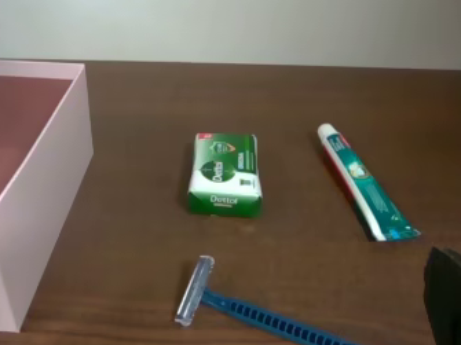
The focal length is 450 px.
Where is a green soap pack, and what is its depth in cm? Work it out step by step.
Position in the image: (223, 186)
Edges: (192, 172), (257, 176)
Size in the image = sqrt((257 - 192)**2 + (176 - 172)**2) = 65 px
Physical size ~ 5.2 cm
Depth = focal length * physical size / size in the image = 450 * 5.2 / 65 = 36.0 cm
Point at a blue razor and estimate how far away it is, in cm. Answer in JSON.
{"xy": [256, 316], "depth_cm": 27.1}
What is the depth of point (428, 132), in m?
0.480
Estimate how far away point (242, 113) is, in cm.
50.6
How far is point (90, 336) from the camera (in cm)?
26.3
